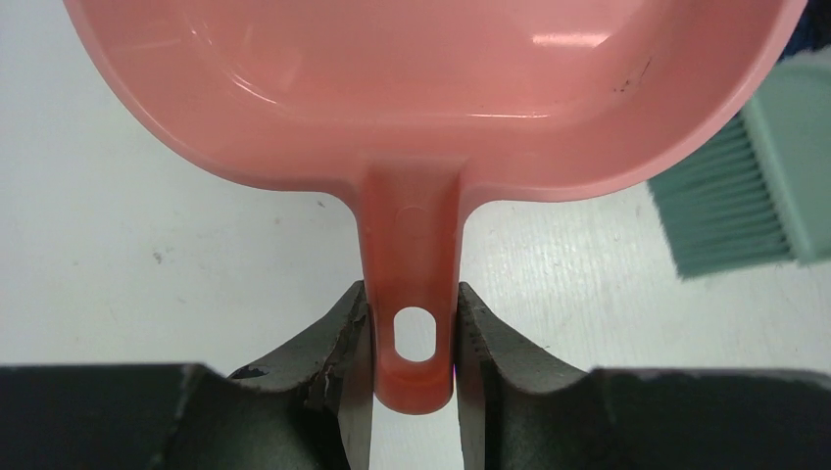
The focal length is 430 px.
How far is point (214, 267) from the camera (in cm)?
32.6
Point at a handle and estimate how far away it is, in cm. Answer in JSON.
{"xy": [408, 212], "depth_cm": 11.5}
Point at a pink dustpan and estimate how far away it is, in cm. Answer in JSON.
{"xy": [425, 108], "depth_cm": 12.7}
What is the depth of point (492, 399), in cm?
6.0
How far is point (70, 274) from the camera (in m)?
0.335
